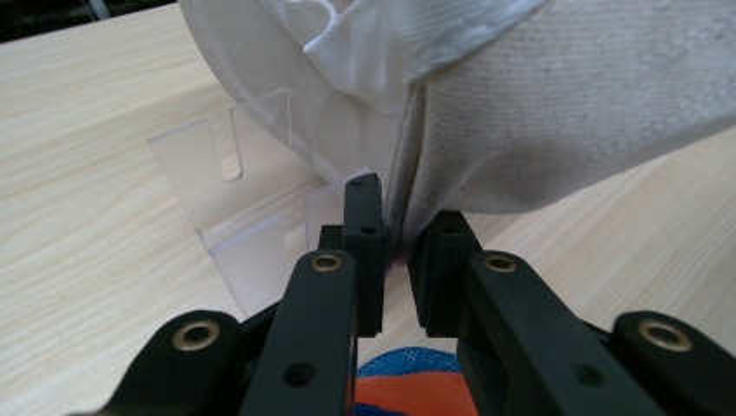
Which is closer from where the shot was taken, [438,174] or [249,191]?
[438,174]

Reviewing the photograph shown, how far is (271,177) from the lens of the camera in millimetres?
202

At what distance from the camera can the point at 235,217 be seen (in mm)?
207

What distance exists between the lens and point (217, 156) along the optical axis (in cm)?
17.5

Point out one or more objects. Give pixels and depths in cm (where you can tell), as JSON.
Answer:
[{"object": "cloth", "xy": [450, 165], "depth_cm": 8.1}, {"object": "clear acrylic stand", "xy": [233, 227]}]

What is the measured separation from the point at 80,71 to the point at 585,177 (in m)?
0.36

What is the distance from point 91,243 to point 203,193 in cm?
7.3

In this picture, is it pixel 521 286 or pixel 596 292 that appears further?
pixel 596 292

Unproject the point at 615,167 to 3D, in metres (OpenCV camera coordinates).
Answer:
(0.053, -0.009, 0.081)

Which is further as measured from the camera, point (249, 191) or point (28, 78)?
point (28, 78)

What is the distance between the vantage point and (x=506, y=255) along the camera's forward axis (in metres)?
0.08

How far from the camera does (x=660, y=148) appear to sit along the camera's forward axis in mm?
77

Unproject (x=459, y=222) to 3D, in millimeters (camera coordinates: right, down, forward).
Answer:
(22, 3, 91)

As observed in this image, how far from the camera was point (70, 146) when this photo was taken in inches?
9.55

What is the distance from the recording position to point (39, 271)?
0.19m

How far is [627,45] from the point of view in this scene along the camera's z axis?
65 mm

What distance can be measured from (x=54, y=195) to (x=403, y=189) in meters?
0.23

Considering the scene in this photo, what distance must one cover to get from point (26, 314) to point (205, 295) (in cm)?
8.0
